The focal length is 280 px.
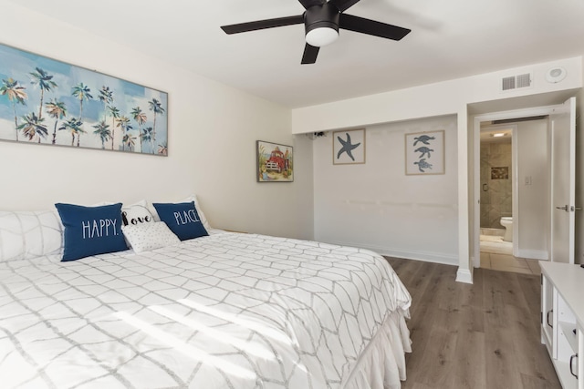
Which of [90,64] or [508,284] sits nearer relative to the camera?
[90,64]

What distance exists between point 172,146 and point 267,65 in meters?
1.27

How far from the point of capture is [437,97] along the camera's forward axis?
11.3ft

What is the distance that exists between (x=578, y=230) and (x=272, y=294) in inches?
137

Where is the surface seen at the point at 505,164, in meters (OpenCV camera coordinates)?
(4.93, -0.70, 6.56)

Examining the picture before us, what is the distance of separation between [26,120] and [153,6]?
118 centimetres

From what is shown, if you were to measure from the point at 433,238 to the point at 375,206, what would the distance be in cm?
96

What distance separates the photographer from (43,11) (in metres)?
2.00

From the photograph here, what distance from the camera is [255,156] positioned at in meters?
3.88

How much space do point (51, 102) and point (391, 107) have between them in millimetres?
3516

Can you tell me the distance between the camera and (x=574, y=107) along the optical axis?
102 inches

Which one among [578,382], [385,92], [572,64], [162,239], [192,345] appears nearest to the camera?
[192,345]

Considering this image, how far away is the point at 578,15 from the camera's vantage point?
2.08m

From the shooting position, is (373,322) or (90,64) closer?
(373,322)

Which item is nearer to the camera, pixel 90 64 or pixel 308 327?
pixel 308 327

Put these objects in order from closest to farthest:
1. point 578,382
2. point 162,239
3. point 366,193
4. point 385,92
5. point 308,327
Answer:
1. point 308,327
2. point 578,382
3. point 162,239
4. point 385,92
5. point 366,193

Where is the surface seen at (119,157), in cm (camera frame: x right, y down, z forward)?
(-150, -32, 246)

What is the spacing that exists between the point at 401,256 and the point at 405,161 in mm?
1455

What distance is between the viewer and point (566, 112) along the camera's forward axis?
279cm

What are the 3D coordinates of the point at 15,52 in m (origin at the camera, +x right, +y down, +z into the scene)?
(-1.86, -0.96, 1.91)

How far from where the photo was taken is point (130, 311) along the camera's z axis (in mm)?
1001

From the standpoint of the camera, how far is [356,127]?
4555mm

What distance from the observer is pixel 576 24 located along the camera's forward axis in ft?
7.18
